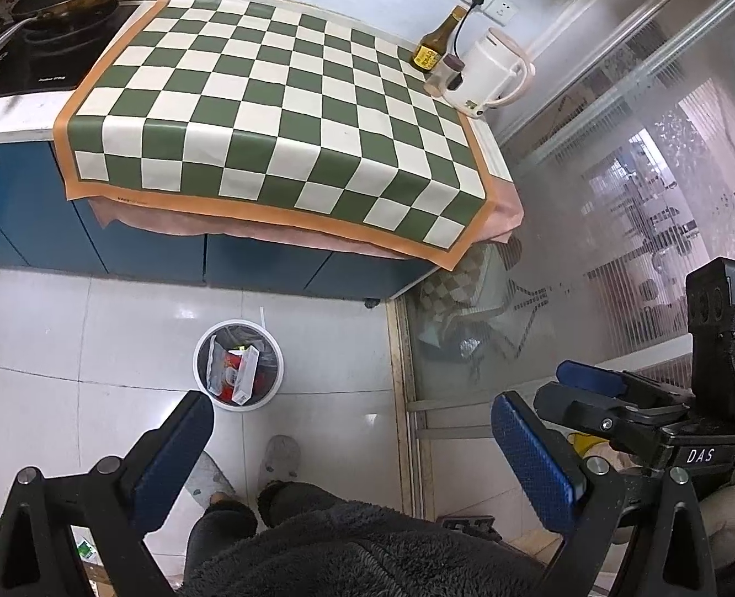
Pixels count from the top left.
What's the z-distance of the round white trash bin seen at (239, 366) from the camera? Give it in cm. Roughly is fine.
roughly 93 centimeters
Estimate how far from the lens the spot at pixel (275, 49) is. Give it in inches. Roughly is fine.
roughly 23 inches
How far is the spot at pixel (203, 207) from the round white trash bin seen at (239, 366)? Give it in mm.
roughly 522 millimeters
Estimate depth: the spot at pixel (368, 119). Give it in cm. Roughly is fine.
roughly 60 centimeters
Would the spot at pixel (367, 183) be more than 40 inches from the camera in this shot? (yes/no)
no
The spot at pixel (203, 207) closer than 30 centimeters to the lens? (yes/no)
no
